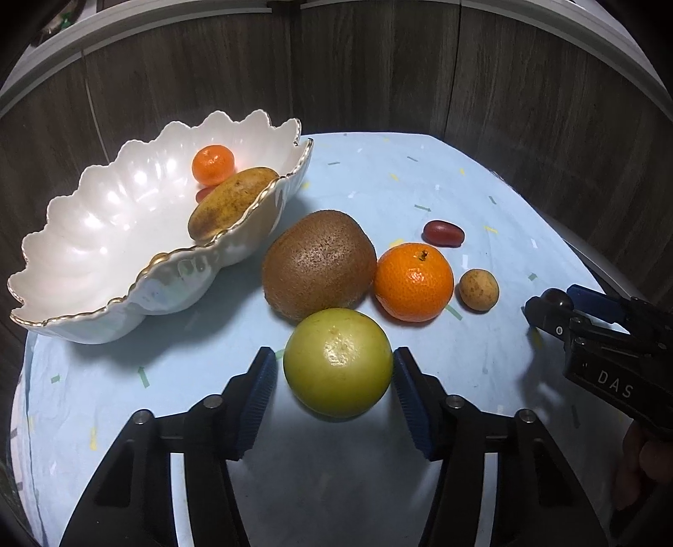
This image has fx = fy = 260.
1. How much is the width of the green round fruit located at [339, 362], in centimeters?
From the image, the width of the green round fruit located at [339, 362] is estimated at 4.6 centimeters.
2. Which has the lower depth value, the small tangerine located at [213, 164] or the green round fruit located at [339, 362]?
Between the small tangerine located at [213, 164] and the green round fruit located at [339, 362], the one more in the foreground is the green round fruit.
